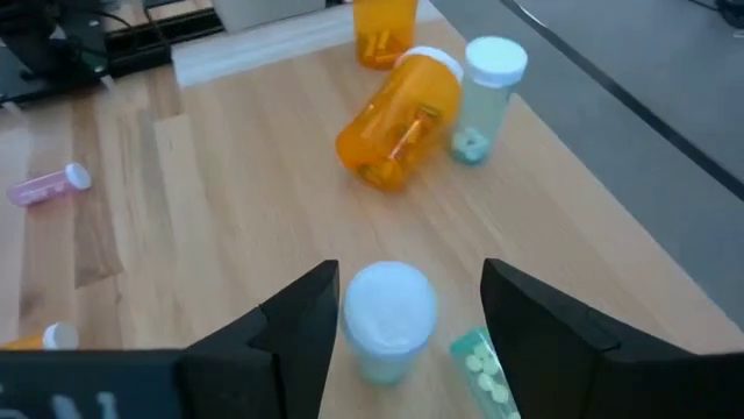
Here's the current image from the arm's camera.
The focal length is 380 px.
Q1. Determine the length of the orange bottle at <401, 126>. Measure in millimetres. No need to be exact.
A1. 78 mm

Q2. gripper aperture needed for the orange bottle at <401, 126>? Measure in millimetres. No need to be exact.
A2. 43 mm

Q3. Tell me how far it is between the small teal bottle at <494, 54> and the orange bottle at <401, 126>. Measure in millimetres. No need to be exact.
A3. 52 mm

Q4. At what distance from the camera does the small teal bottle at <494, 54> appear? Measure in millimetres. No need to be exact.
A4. 161 mm

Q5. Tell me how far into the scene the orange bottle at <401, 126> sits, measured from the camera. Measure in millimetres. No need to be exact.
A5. 185 mm

